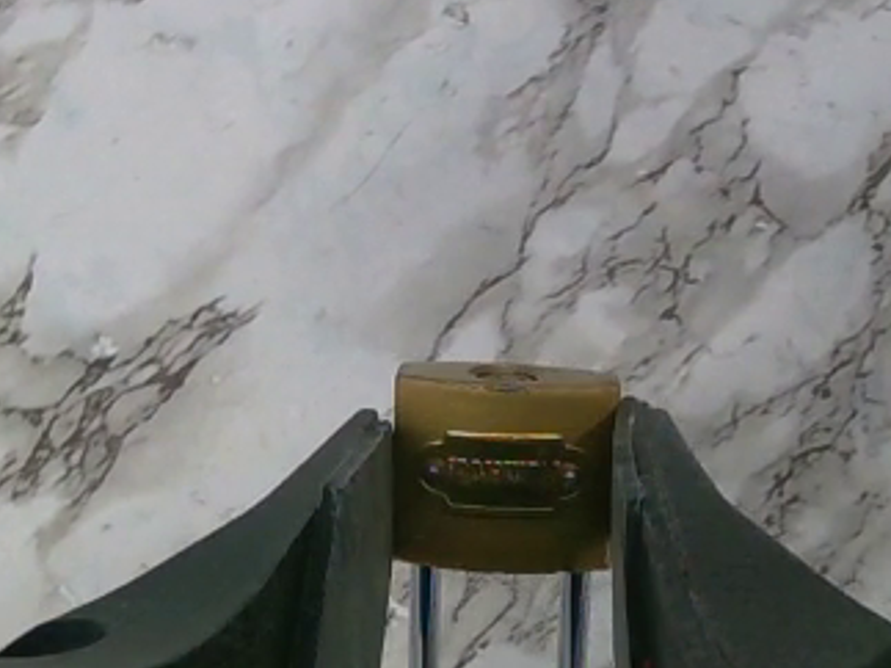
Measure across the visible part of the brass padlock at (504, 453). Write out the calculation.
Real span ≈ 2.7 cm
Edges: (501, 569), (508, 365)
Apparent span = √((508 - 501)² + (569 - 365)²) = 204 px
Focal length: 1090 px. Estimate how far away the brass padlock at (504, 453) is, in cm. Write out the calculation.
Distance from the camera = focal length · real span / apparent span = 1090 · 2.7 / 204 = 14.4 cm
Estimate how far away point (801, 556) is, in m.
0.263
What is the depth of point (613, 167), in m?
0.295
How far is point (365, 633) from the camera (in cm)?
12.2
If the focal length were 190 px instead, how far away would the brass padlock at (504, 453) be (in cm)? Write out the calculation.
Distance from the camera = focal length · real span / apparent span = 190 · 2.7 / 204 = 2.5 cm
